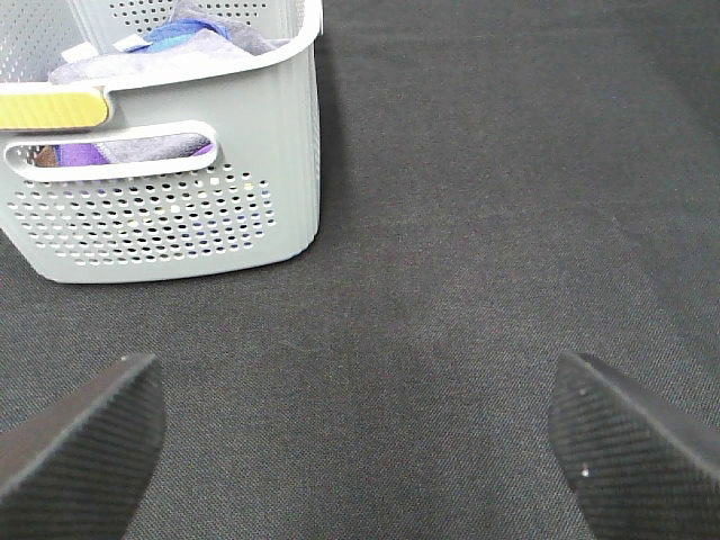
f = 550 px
Taking depth into account, the spot at pixel (340,434) and the spot at pixel (626,277) are 0.244m apart.
In terms of distance to the camera, between the spot at pixel (212,169) and the spot at pixel (342,262) the larger belongs to the spot at pixel (342,262).
The estimated distance from the spot at pixel (212,169) to the spot at pixel (646,82) is 0.471m.
